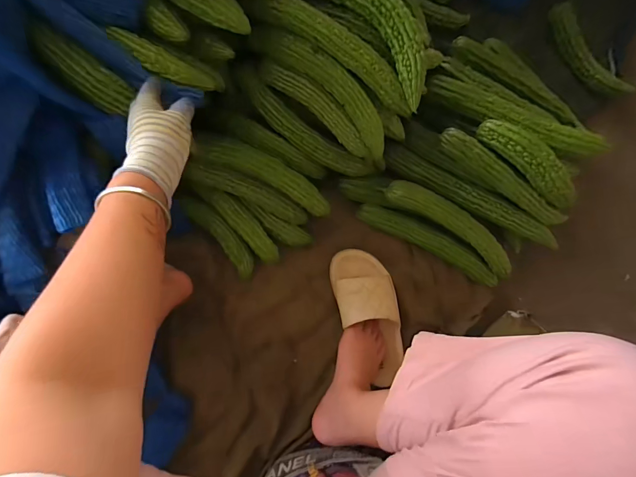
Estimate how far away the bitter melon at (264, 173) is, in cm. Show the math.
Edges: (195, 137), (328, 205)
True span ≈ 25.1 cm
Span in pixels = √((328 - 195)² + (205 - 137)²) = 149 px
Focal length ≈ 340 px
Depth = focal length · true span / span in pixels = 340 · 25.1 / 149 = 57.3 cm
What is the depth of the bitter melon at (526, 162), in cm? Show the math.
Edges: (483, 121), (573, 202)
True span ≈ 19.3 cm
Span in pixels = √((573 - 483)² + (202 - 121)²) = 121 px
Depth = focal length · true span / span in pixels = 340 · 19.3 / 121 = 54.2 cm
